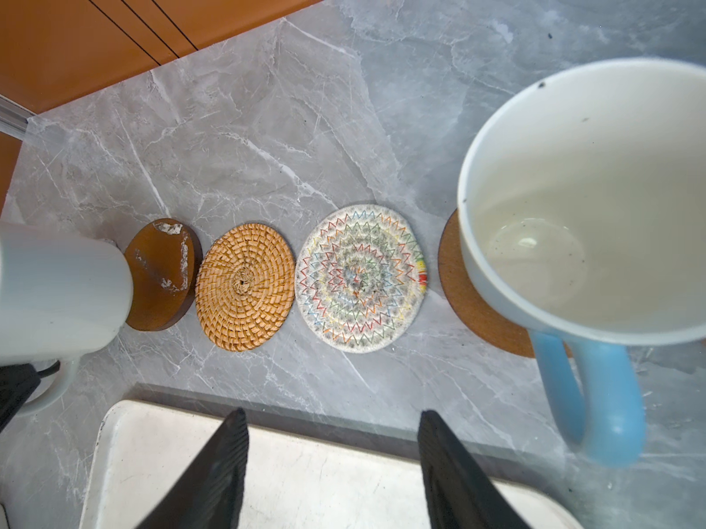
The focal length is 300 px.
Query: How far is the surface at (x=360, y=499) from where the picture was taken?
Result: Roughly 20.0 centimetres.
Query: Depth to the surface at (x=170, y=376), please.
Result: Roughly 27.4 centimetres.
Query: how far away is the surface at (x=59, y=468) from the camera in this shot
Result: Roughly 29.8 centimetres.
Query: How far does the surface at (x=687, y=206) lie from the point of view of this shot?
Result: Roughly 10.8 centimetres.
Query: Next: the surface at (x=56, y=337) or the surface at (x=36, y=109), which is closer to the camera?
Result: The surface at (x=56, y=337).
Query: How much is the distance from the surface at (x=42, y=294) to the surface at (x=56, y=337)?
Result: Roughly 3.0 centimetres.
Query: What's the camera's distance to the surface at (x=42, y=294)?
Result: Roughly 17.3 centimetres.
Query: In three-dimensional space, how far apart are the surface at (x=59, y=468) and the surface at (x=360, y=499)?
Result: Roughly 32.9 centimetres.
